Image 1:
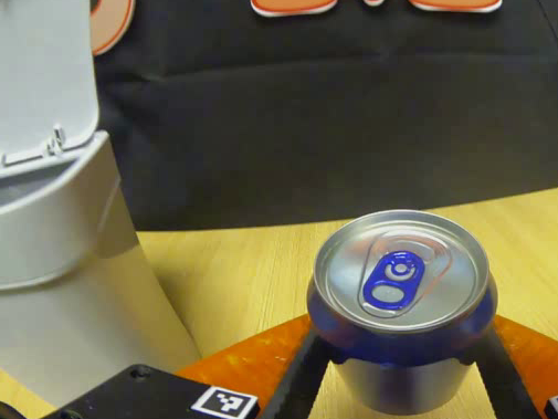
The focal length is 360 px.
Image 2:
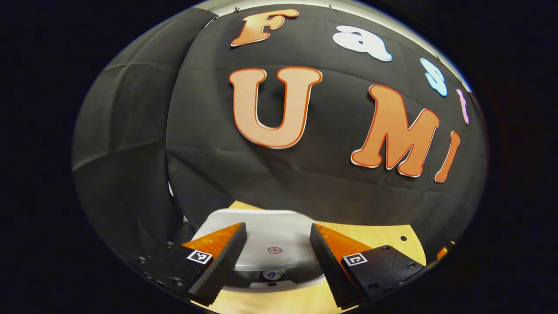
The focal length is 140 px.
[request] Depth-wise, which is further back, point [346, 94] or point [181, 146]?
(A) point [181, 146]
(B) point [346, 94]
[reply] (A)
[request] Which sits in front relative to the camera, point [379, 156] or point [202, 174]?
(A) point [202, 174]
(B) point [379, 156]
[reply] (B)
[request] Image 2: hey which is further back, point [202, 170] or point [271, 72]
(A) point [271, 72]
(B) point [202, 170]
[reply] (B)
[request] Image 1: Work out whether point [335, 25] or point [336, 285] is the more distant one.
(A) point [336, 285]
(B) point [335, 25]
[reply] (B)
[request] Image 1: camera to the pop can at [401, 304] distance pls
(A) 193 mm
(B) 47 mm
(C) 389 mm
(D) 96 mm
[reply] (D)
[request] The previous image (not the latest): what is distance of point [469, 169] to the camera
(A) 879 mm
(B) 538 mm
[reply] (B)
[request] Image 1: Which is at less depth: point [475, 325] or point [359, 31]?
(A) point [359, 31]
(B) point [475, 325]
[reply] (B)
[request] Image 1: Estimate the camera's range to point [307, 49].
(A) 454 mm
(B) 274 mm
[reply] (A)
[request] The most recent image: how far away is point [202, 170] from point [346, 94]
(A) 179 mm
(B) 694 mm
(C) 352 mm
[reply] (B)
